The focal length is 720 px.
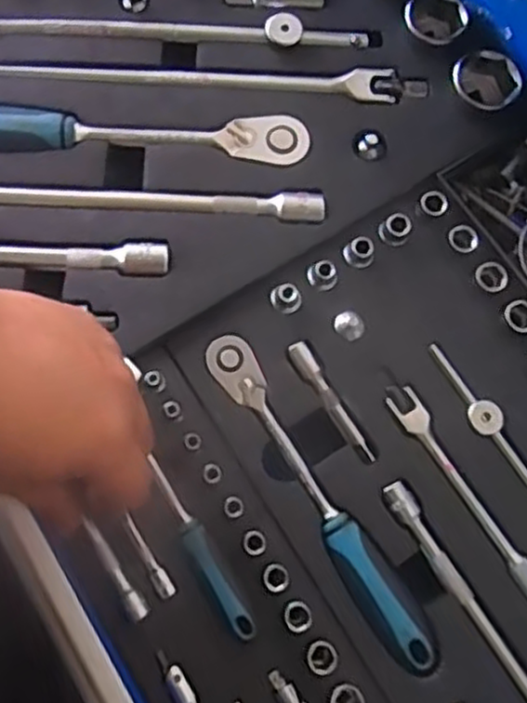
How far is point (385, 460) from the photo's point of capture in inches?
15.75

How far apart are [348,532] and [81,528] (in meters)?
0.136

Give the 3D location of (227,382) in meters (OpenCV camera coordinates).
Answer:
(-0.020, 0.016, 0.401)

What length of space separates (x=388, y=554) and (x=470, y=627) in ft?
0.168

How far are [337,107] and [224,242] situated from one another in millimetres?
113

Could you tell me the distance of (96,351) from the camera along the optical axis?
32.3 cm

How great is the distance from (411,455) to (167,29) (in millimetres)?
294

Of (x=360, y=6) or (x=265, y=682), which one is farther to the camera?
(x=360, y=6)

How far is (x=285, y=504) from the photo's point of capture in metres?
0.391

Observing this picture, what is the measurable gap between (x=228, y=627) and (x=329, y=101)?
29.9 centimetres

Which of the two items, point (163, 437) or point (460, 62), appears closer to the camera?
point (163, 437)

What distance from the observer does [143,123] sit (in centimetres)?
42.4

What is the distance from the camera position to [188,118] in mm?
427

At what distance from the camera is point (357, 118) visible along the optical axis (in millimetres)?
435

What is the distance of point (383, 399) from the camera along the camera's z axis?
0.407 metres

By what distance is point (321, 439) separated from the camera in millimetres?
402

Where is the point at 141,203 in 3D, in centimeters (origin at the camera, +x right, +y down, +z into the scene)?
(-7.2, -8.7, 41.5)

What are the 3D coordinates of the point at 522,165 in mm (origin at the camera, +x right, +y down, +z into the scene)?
(158, -114, 442)

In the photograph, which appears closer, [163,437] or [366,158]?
[163,437]

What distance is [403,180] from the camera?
0.428 m

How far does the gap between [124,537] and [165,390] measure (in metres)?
0.077
